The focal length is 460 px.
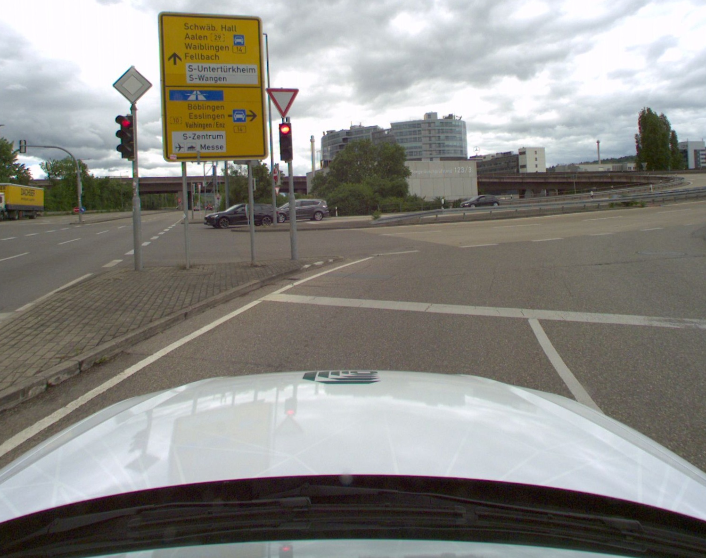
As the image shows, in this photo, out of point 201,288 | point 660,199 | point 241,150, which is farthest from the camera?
point 660,199

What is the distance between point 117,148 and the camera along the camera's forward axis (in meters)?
8.96

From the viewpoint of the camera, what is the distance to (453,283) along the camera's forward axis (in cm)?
818

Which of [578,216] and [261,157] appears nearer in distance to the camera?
[261,157]

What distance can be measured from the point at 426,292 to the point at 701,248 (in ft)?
31.4

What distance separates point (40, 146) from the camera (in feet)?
111

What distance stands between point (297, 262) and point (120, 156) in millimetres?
4367

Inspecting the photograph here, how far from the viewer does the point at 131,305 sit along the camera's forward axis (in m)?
6.16

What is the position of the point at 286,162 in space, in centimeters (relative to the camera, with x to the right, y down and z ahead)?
(-162, -276, 1060)

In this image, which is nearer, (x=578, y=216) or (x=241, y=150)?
(x=241, y=150)

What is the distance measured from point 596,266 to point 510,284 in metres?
2.81

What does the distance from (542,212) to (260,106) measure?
2400 centimetres

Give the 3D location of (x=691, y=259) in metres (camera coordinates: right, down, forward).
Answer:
(7.43, -0.48, 10.51)

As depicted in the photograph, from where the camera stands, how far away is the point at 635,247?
13.0 meters

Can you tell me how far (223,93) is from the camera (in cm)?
957

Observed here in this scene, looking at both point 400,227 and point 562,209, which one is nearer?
point 400,227

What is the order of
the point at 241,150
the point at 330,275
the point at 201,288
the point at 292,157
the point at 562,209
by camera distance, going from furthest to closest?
the point at 562,209
the point at 292,157
the point at 241,150
the point at 330,275
the point at 201,288

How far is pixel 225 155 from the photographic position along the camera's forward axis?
978 cm

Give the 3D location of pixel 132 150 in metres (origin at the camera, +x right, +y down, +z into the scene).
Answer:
(-4.76, -2.69, 9.28)

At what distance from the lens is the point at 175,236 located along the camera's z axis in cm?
2114

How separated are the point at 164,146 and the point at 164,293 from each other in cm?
411

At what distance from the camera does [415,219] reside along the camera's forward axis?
27617 millimetres

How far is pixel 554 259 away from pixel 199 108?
8852 millimetres
